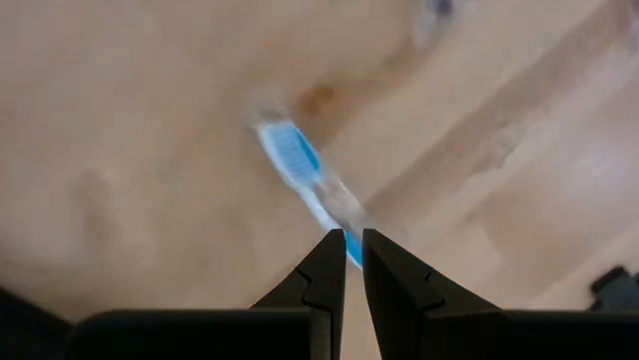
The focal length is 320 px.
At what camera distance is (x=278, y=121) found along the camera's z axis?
0.136 meters

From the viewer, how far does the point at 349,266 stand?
0.173 meters

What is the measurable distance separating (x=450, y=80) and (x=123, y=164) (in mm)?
144

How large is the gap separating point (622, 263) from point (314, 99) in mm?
236

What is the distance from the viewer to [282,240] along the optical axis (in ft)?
0.520

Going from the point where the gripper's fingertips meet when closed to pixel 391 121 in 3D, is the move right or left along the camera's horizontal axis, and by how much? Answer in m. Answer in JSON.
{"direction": "right", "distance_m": 0.021}

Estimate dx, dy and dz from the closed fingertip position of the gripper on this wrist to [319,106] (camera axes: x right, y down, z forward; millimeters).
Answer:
(-11, -51, 28)

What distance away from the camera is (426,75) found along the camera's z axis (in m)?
0.141

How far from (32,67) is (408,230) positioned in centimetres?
17.2

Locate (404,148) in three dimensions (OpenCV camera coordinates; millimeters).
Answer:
(39, -16, 152)

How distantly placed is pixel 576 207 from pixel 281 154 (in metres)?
0.175

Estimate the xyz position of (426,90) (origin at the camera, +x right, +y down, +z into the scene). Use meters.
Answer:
(0.047, -0.041, 0.143)

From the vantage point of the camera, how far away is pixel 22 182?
12.6 centimetres

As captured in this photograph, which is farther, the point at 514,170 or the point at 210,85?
the point at 514,170

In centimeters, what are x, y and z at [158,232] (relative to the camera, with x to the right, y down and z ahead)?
(-7.4, 2.2, 14.5)

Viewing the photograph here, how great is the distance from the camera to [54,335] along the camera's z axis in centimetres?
14.2

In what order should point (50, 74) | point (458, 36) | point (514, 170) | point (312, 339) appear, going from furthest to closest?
point (514, 170)
point (458, 36)
point (50, 74)
point (312, 339)

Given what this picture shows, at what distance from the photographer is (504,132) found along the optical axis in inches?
6.26

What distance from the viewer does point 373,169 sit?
15.3 cm

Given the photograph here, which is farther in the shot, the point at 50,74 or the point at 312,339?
the point at 50,74

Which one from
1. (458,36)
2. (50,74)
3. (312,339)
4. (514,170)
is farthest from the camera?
(514,170)

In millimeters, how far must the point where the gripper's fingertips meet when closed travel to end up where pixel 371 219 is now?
56

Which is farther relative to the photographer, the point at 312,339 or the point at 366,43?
the point at 366,43

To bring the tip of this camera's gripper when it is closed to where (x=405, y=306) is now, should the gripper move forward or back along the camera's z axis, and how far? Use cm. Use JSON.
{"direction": "back", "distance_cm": 4.3}

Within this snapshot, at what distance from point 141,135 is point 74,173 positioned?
31mm

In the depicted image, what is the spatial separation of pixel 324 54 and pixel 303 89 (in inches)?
0.64

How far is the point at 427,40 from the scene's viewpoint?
5.32 inches
